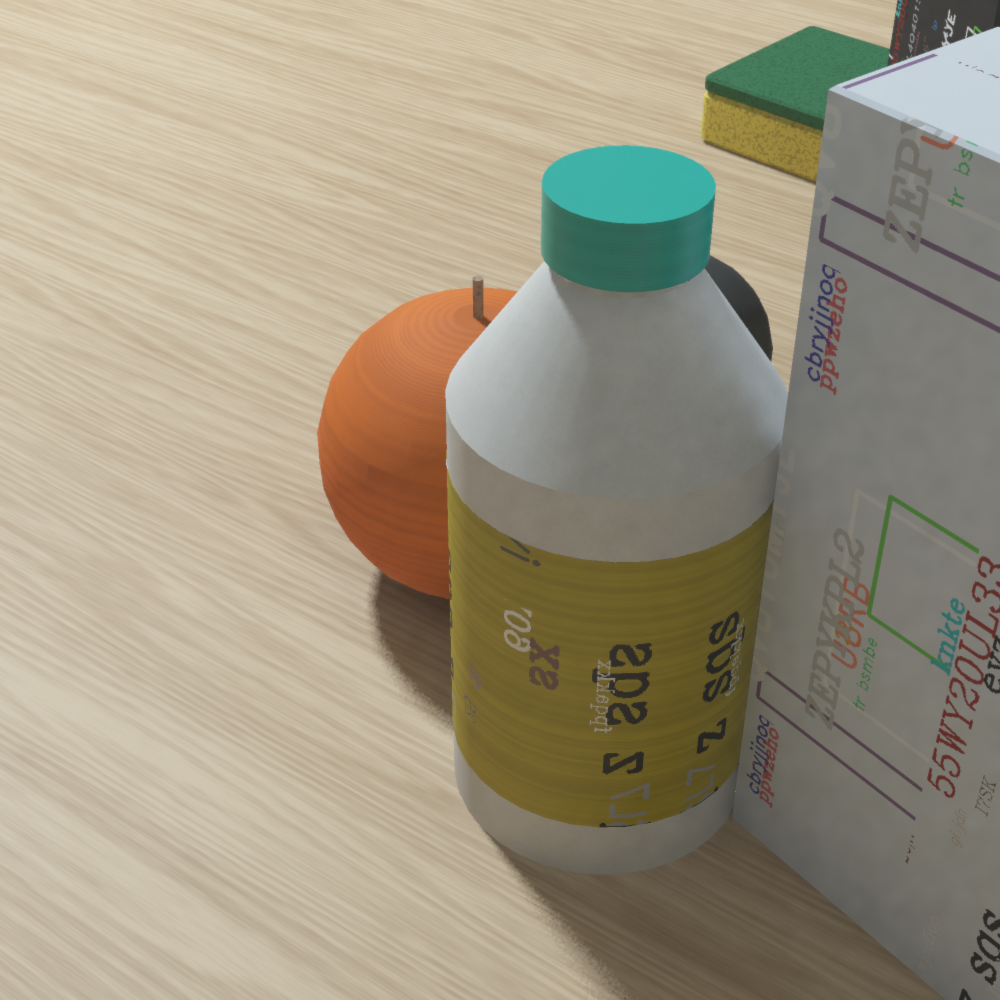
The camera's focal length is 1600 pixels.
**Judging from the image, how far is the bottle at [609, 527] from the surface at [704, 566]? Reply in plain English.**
They're about 22 mm apart.

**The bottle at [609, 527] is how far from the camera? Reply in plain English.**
280 mm from the camera.

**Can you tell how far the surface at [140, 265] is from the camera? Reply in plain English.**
I'd say 544 mm.

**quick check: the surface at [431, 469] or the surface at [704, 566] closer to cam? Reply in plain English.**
The surface at [704, 566] is closer.

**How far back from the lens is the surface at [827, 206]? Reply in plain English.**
Looks like 257 mm.

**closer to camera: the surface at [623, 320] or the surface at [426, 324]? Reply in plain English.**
Closer: the surface at [623, 320]

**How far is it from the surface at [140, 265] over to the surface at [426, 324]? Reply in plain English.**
approx 203 mm

